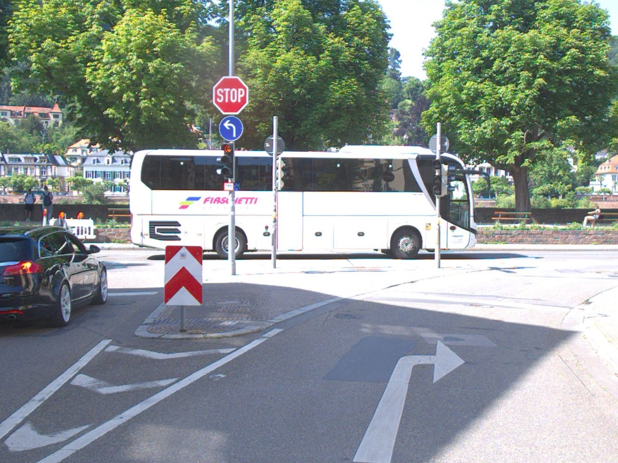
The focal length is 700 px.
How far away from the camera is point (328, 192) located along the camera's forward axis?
24.1 meters

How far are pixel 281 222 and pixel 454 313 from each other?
40.8ft

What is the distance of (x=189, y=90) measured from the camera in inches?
1386

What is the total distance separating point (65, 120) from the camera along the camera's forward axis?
123 feet

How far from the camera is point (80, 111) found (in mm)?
37156

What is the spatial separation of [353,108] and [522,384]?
29.5 m

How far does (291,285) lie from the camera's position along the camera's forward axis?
15.4m

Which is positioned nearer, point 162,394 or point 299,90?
point 162,394

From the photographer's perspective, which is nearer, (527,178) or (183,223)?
(183,223)

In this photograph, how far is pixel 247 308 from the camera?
11776 mm

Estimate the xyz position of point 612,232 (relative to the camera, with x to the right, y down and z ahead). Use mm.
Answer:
(15316, 43, 34707)

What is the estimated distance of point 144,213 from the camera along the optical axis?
77.1ft

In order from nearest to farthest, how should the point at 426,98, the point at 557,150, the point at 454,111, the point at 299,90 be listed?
the point at 299,90 < the point at 557,150 < the point at 454,111 < the point at 426,98

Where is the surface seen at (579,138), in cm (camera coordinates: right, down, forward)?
(1677, -550, 4276)

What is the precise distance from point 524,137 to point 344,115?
10.2 metres

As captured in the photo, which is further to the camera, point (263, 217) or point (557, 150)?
point (557, 150)

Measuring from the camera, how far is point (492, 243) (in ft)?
112

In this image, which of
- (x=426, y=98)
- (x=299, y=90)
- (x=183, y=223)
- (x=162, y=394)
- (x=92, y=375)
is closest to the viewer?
(x=162, y=394)

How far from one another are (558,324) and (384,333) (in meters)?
3.22

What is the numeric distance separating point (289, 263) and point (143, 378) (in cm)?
1574

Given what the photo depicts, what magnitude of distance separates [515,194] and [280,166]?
2532cm

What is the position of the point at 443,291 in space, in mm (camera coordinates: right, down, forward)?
(2958, 1263, 15290)

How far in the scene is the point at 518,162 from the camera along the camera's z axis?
41.5 meters
